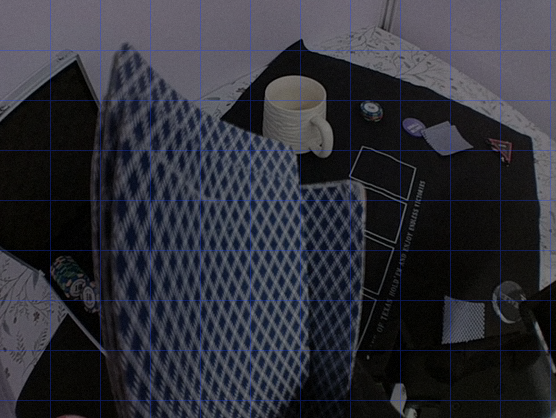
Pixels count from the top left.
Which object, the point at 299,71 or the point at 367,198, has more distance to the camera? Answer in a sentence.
I think the point at 299,71.
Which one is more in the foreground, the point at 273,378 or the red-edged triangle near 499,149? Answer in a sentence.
That would be the point at 273,378.
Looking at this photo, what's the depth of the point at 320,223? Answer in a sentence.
It's about 8.0 cm away.
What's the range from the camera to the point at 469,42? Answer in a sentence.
The depth is 60.6 cm.
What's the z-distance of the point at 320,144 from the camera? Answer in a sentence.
It's 44.4 cm away.
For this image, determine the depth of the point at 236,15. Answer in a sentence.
The depth is 47.1 cm.
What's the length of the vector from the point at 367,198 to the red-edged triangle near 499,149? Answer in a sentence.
That's roughly 32.3 cm.
